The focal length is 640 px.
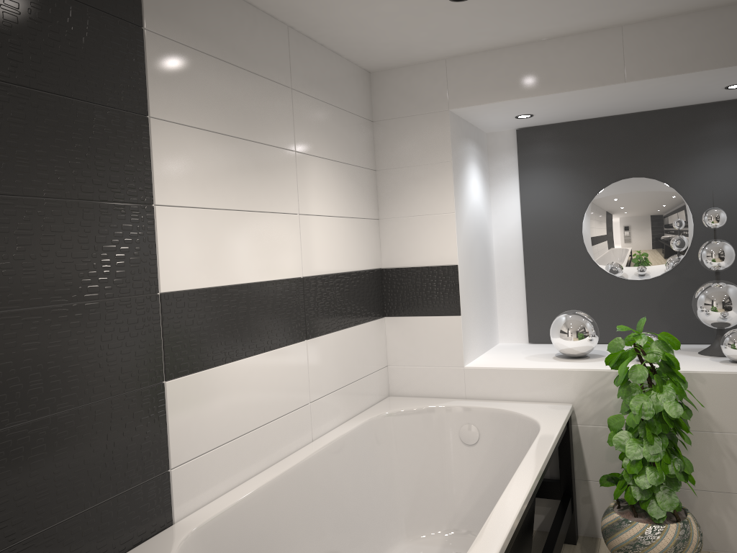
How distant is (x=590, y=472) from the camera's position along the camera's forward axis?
3.21 metres

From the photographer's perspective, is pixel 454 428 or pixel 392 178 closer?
pixel 454 428

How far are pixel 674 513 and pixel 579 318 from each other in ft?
3.49

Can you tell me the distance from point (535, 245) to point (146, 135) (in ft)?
9.05

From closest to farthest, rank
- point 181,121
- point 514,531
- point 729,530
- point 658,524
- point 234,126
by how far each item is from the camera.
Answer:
point 514,531, point 181,121, point 234,126, point 658,524, point 729,530

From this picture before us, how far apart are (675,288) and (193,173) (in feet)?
9.58

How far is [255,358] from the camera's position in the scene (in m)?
2.47

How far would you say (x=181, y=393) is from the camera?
6.83 feet

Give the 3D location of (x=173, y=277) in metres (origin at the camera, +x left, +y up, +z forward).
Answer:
(0.64, -0.07, 2.08)

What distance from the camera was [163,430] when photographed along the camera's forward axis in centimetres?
200

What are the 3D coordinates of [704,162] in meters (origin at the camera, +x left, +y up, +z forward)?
(-1.94, 0.54, 3.69)

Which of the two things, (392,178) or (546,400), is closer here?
(546,400)

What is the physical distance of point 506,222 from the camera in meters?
4.19

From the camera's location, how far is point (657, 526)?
8.86 feet

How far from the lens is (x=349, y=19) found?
2819mm

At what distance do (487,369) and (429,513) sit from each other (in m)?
0.80

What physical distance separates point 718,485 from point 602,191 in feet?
5.74

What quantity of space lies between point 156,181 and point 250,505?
1161 millimetres

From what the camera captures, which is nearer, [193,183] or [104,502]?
[104,502]

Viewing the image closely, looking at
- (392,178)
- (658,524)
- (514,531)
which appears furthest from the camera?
(392,178)

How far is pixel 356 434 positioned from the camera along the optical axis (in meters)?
3.03

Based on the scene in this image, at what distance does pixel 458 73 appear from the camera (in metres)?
3.44

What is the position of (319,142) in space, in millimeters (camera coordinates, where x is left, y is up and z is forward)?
(232, 538, 3048)
